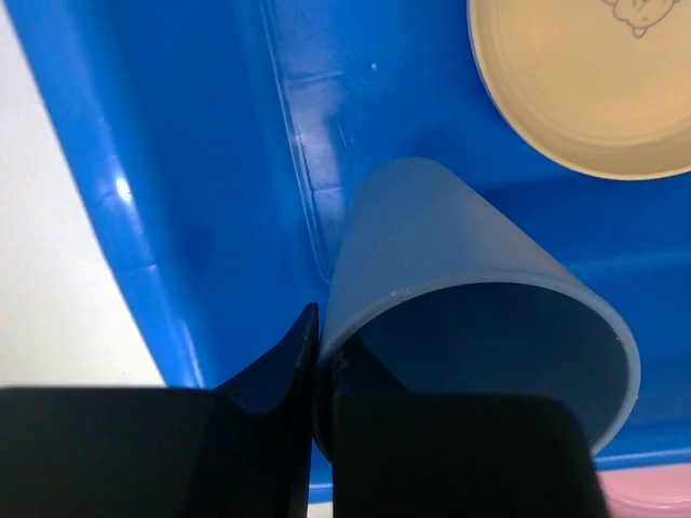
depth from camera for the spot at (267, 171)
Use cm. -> about 26.0 cm
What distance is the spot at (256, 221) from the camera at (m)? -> about 0.233 m
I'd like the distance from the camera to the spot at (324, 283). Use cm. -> about 30.3 cm
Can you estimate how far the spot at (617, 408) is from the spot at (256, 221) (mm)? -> about 182 mm
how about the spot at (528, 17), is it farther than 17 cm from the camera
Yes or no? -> yes
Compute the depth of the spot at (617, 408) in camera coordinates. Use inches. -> about 4.4 in
